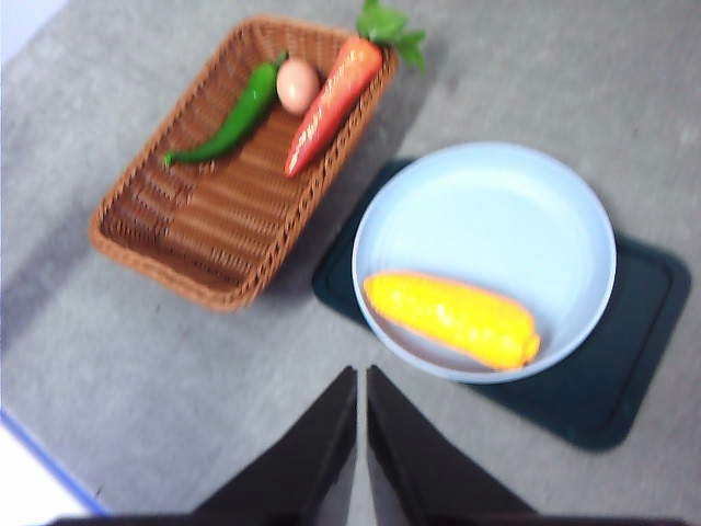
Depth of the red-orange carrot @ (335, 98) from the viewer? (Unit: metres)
0.455 metres.
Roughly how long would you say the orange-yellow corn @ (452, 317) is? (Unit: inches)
5.2 inches.
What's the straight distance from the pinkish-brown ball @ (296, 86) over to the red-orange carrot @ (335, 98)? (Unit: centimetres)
6.5 centimetres.
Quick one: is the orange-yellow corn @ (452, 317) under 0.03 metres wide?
No.
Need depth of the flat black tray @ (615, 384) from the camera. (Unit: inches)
13.8 inches.
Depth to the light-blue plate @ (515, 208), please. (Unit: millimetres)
422 millimetres.
